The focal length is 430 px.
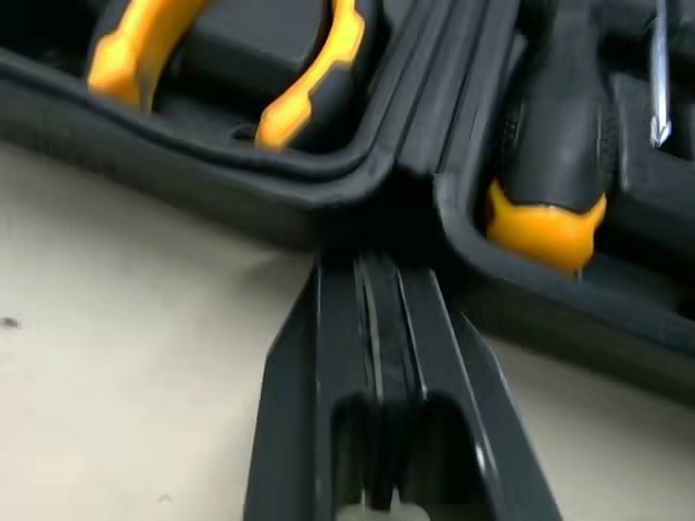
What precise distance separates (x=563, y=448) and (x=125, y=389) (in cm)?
9.0

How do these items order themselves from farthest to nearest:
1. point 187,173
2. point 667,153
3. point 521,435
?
point 667,153 > point 187,173 > point 521,435

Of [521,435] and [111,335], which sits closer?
[521,435]

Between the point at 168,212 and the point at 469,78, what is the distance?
0.233 ft

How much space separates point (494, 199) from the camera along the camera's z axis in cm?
8.0

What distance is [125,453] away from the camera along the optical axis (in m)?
0.076

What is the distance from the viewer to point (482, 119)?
81 millimetres

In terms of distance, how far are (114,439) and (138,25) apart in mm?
80

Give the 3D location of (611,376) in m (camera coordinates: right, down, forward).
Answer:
(0.058, 0.026, 0.092)

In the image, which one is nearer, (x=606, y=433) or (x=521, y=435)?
(x=521, y=435)

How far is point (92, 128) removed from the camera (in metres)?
0.074

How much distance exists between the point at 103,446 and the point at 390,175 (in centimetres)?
7.1

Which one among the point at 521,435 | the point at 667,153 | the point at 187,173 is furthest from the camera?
the point at 667,153

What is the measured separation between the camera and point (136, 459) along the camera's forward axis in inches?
2.98

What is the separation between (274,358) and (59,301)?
0.056 metres

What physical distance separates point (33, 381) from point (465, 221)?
85mm

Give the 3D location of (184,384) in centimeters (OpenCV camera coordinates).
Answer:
(-3.2, 2.5, 8.3)

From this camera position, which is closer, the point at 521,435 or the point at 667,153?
the point at 521,435

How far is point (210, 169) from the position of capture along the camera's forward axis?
0.228 feet

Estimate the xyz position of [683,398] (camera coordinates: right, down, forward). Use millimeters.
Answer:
(73, 31, 91)

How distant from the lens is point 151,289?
90 millimetres

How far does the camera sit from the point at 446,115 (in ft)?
0.259

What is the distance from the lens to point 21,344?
0.083m
